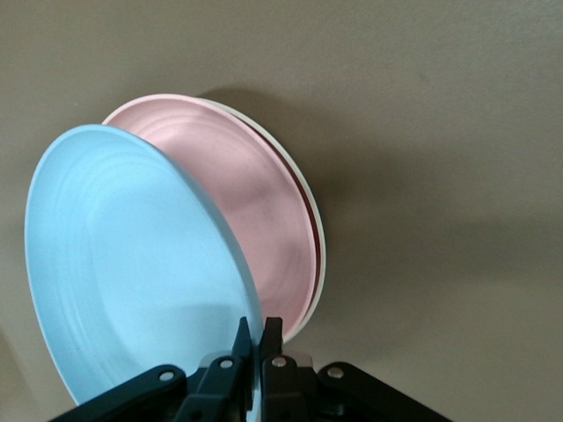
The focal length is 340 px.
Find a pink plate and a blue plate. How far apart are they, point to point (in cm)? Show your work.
Pink plate: pixel (260, 192), depth ≈ 22.3 cm
Blue plate: pixel (142, 283), depth ≈ 21.2 cm
Difference in the image plane ≈ 9.3 cm
Depth difference = 22.3 − 21.2 = 1.1 cm
Straight-line distance = √(difference in the image plane² + depth difference²) = √(9.3² + 1.1²) = 9.4 cm
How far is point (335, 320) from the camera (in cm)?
25.1
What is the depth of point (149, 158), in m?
0.18
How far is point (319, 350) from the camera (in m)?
0.26
